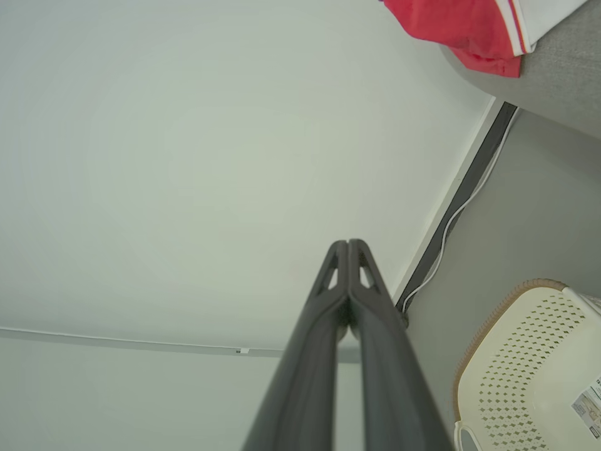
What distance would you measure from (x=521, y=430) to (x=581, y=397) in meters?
0.095

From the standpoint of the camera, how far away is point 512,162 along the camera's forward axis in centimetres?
50.6

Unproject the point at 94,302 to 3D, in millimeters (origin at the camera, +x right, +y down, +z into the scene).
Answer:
(-506, 190, 818)

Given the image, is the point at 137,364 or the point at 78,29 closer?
the point at 78,29

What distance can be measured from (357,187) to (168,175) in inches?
14.98

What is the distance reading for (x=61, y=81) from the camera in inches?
20.36

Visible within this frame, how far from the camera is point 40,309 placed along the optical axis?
0.823 metres

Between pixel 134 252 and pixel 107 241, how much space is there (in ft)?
0.188

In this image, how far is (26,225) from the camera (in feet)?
2.215

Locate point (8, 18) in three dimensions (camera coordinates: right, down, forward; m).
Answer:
(-0.419, -0.297, 0.461)

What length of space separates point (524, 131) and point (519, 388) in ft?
1.382

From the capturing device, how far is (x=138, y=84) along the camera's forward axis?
1.732ft

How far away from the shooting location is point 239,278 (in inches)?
31.53

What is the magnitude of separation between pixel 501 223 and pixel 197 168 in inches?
22.77

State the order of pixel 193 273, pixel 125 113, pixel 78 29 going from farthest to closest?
pixel 193 273 → pixel 125 113 → pixel 78 29

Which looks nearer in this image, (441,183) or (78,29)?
(78,29)

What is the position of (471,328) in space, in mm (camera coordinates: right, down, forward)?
(327, 199, 560)

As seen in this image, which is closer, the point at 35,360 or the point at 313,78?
the point at 313,78

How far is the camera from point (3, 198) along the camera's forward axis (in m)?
0.636

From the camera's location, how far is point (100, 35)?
482 millimetres

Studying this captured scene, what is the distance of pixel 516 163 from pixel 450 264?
0.813 ft

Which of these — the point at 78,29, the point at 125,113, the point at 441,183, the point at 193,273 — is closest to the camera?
the point at 78,29

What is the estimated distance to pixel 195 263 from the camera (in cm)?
76.7
